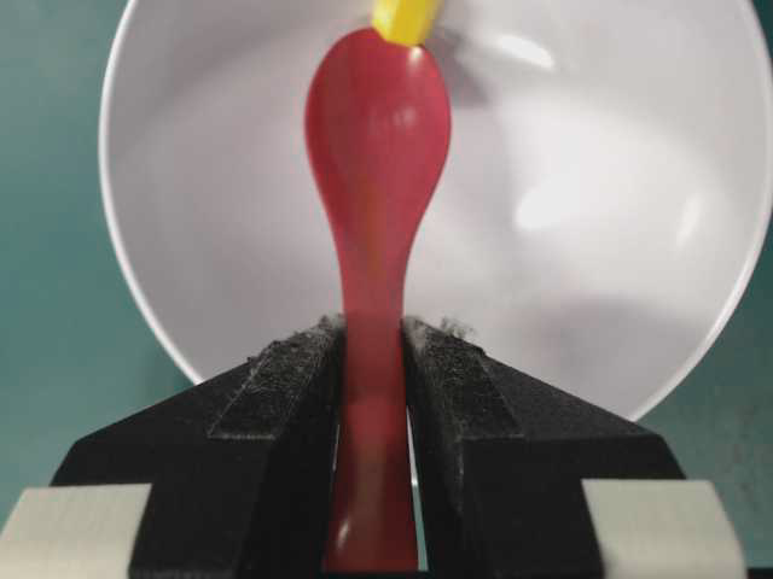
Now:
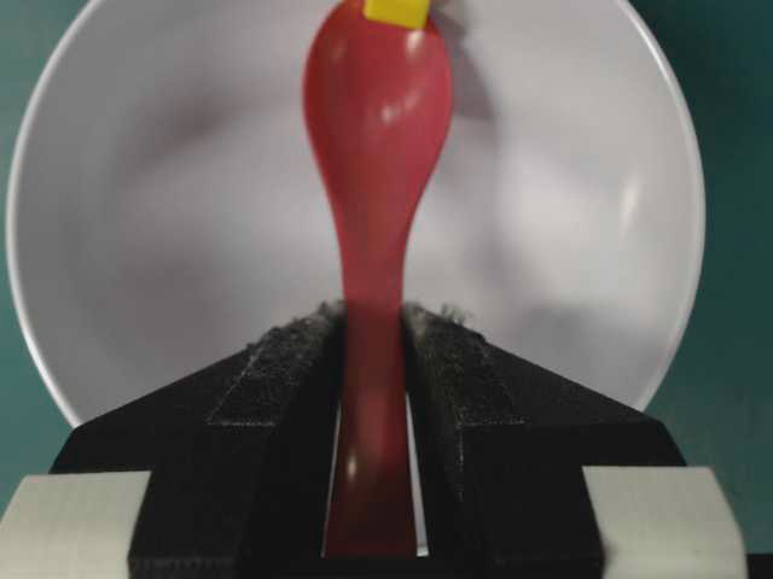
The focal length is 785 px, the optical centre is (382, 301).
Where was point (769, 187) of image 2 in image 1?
out of view
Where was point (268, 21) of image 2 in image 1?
out of view
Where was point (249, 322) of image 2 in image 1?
hidden
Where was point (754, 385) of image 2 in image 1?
out of view
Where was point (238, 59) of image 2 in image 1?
out of view
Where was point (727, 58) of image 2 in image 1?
out of view
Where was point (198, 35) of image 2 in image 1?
out of view
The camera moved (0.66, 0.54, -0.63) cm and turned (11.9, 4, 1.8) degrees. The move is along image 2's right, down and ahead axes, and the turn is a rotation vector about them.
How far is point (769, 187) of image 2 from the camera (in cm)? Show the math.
Same point in image 1: out of view, so can't triangulate
Depth by eye ~ 23.2 cm
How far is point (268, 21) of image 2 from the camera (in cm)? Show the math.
Same point in image 1: out of view, so can't triangulate
Depth by eye ~ 18.7 cm
